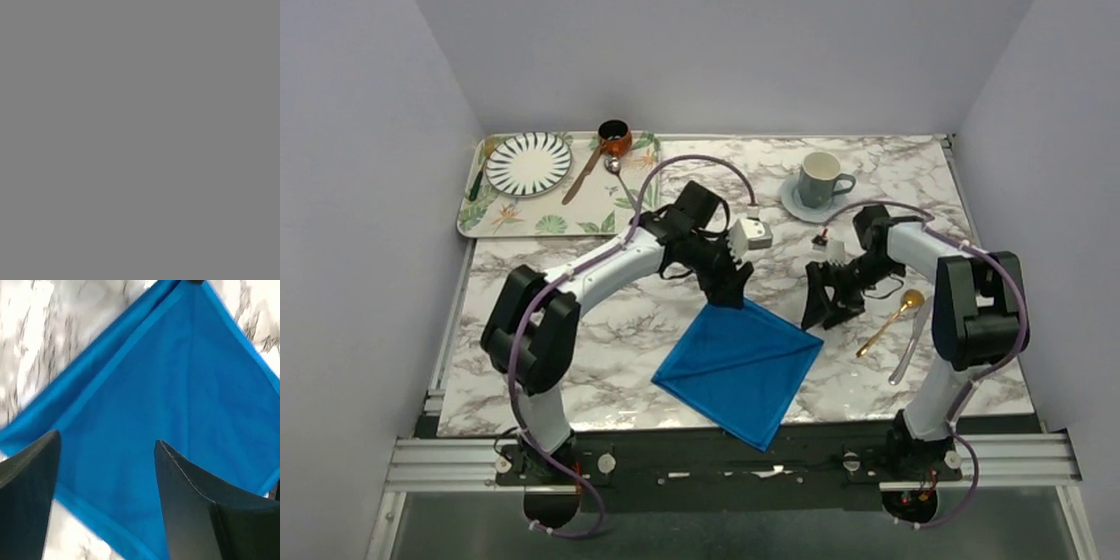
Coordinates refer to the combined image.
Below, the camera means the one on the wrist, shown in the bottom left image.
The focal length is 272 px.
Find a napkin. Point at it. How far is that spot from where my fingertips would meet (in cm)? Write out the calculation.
Where the fingertips would meet: at (105, 447), depth ≈ 14.9 cm
Napkin: at (191, 402), depth ≈ 26.5 cm
Ahead = object depth - fingertip depth = 26.5 - 14.9 = 11.6 cm
Right of the fingertips ≈ 7.9 cm
Down from the fingertips ≈ -2.8 cm
Distance = sqrt(ahead^2 + right^2 + down^2) = sqrt(11.6^2 + 7.9^2 + (-2.8)^2) = 14.3 cm
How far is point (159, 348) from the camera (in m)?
0.252
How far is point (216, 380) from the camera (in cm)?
26.9
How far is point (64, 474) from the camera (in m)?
0.239
